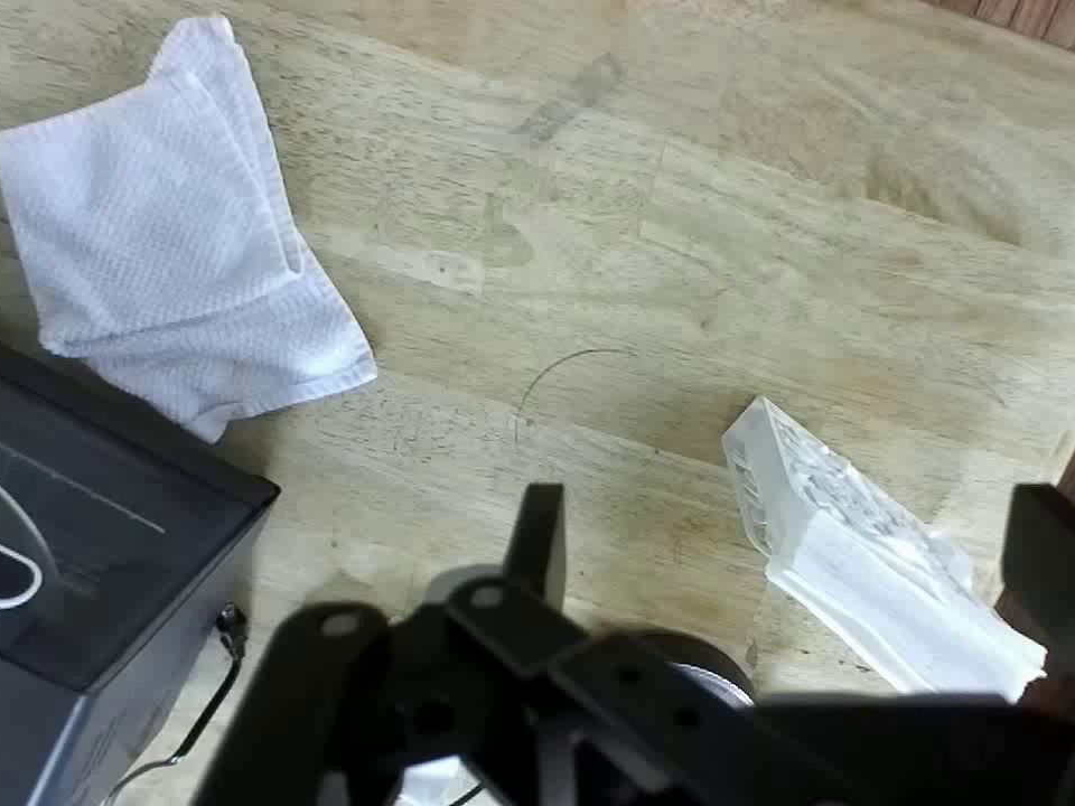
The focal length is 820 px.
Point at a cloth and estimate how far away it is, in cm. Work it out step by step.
Pixel: (174, 236)
Edge pixels: (100, 101), (237, 420)
Size in the image = sqrt((237 - 100)^2 + (420 - 101)^2) = 347 px
Actual size ≈ 20.0 cm
Depth = focal length * actual size / size in the image = 820 * 20.0 / 347 = 47.3 cm
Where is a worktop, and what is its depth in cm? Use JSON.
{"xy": [605, 269], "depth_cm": 51.4}
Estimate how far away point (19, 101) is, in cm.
48.8
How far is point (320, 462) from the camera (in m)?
0.55
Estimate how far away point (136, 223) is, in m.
0.49
